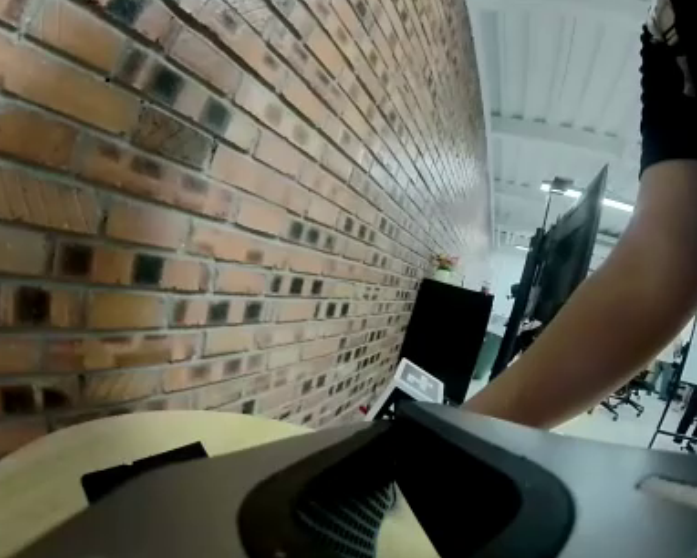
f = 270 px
* **3D distance between the spot at (504, 276) and the spot at (597, 414):** 2.58m
* **farther one between the spot at (444, 186) and the spot at (486, 157):** The spot at (486, 157)
* **the spot at (395, 143) distance from lens:** 0.85m
* **the spot at (387, 340) distance to camera:** 1.34m
* **distance from the spot at (387, 340) to the spot at (272, 398):** 0.76m
* **lens-to-spot at (272, 398) distance:** 0.69m
* **the spot at (444, 186) to the spot at (486, 157) dist:** 1.56m
